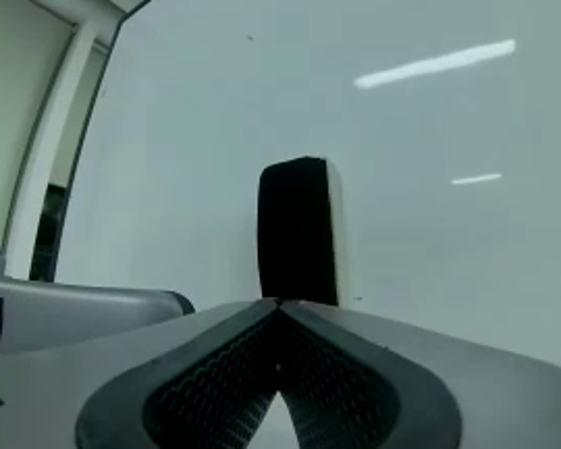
How far off is the spot at pixel (262, 142) from whoever took this picture? Answer in cm. Answer in JSON.
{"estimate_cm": 26.7}

Along the viewing direction, how far away is the spot at pixel (557, 107)? Answer in cm. Answer in JSON.
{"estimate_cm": 14.2}

Out of the spot at pixel (549, 144) and the spot at pixel (94, 188), which one is the farther away? Answer in JSON.
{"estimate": "spot at pixel (94, 188)"}

What is the distance between the camera and the spot at pixel (171, 169)? Answer in cm. Answer in JSON.
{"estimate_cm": 33.7}

Along the viewing direction, how far away is the spot at pixel (42, 109)? Answer in cm. Answer in JSON.
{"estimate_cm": 148.1}

Need depth of the spot at pixel (92, 71) from the camera. Answer in cm. Answer in JSON.
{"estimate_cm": 162.0}

In three-dimensional space, how far apart are the spot at pixel (262, 142) and the spot at pixel (92, 71)? Answer in cm. Answer in JSON.
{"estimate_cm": 197.4}

How far does the spot at pixel (557, 107) sit from the spot at pixel (171, 169)? Answer in cm. Answer in JSON.
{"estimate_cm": 34.9}

